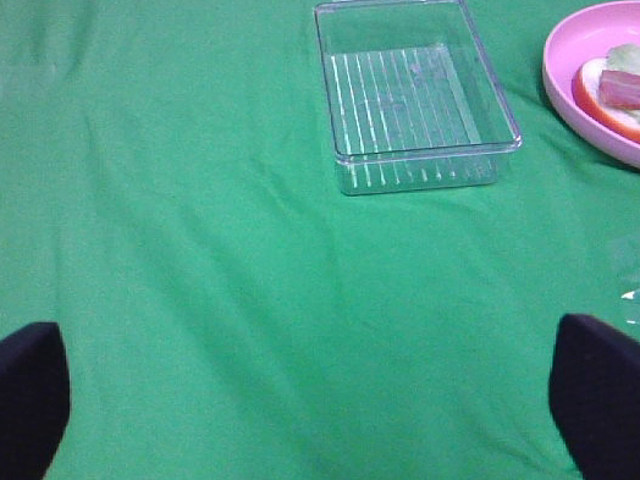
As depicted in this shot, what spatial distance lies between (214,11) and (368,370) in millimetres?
406

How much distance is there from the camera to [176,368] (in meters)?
0.381

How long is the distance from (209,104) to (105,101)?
0.092m

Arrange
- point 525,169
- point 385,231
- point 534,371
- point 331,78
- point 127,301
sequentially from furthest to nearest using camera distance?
point 331,78, point 525,169, point 385,231, point 127,301, point 534,371

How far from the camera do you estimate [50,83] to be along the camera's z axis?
0.537m

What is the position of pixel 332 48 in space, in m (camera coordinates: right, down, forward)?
(0.012, -0.180, 0.558)

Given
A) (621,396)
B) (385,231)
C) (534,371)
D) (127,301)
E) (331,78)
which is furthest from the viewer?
(331,78)

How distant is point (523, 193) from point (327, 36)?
23.1cm

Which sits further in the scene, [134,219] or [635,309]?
[134,219]

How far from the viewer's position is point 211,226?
444 mm

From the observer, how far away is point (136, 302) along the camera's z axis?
1.338 ft

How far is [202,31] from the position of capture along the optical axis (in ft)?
1.906

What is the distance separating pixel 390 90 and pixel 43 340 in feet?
1.503

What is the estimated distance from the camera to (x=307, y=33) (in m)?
0.577

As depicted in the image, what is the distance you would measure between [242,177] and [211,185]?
0.96 inches

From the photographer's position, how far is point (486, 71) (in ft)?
1.543

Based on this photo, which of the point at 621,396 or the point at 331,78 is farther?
the point at 331,78

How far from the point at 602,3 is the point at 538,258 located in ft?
1.073

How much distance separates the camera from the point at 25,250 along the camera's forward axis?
0.433 meters

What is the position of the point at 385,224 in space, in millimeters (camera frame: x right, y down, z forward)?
(48, -12, 444)

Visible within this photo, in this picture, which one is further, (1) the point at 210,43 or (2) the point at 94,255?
(1) the point at 210,43

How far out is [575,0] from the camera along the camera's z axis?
1.973 ft

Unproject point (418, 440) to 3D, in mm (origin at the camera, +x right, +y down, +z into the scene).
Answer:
(56, 114, 356)
